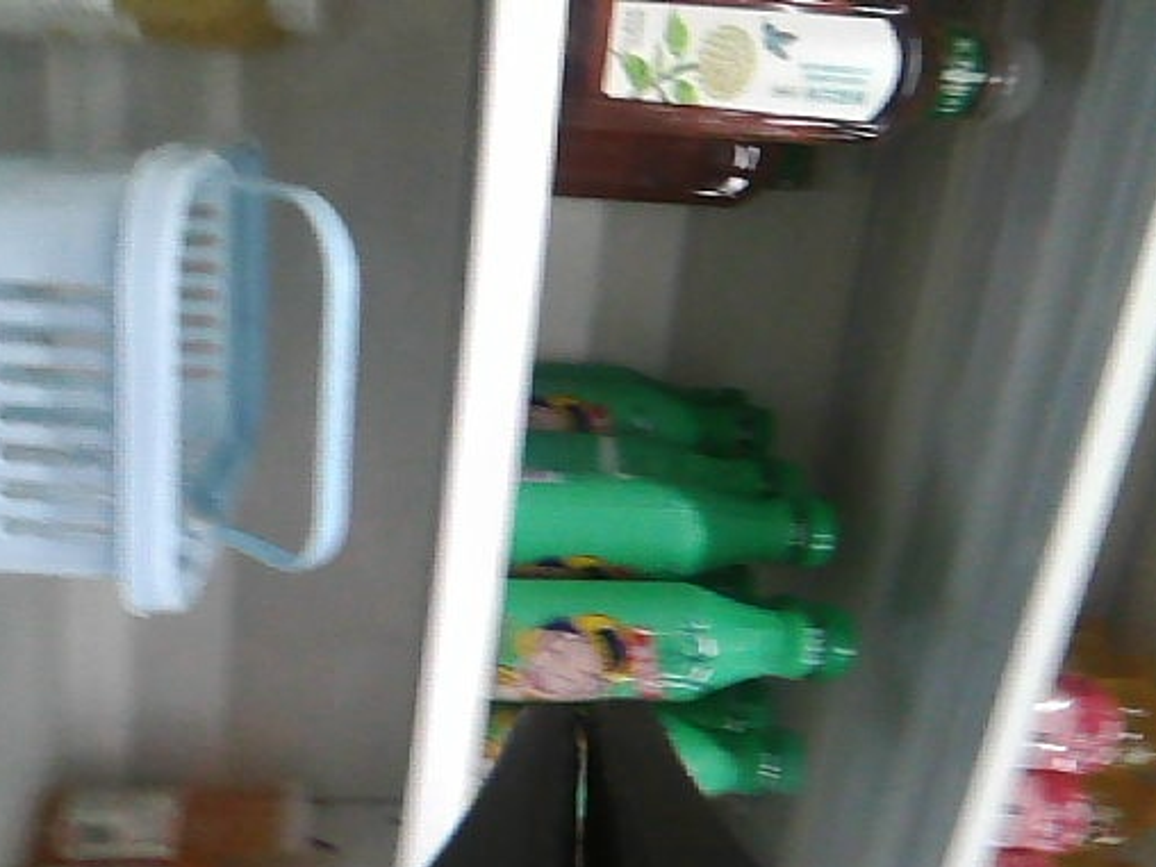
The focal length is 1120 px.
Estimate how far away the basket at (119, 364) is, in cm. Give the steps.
True size ≈ 16.5 cm
Opposite edges: (119, 167), (119, 585)
Size in the image = 585 - 167 = 418 px
Depth = focal length · true size / size in the image = 1120 · 16.5 / 418 = 44.2 cm
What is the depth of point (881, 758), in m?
0.72
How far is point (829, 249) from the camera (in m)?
0.84
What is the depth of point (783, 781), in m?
0.70
